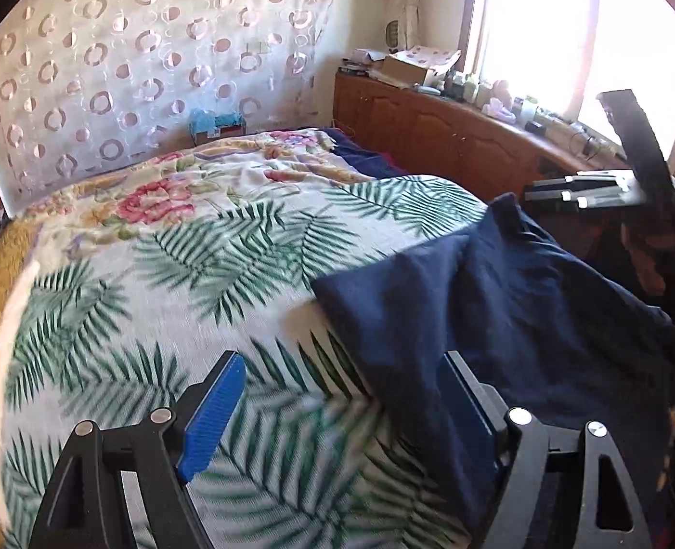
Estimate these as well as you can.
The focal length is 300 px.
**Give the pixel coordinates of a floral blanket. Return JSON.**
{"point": [213, 174]}

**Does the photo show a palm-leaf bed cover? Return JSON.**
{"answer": true}

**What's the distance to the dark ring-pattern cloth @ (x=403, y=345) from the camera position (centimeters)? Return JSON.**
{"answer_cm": null}

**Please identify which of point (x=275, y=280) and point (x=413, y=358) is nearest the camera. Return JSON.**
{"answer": "point (x=413, y=358)"}

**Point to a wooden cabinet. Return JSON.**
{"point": [444, 126]}

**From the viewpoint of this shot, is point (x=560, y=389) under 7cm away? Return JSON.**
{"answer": false}

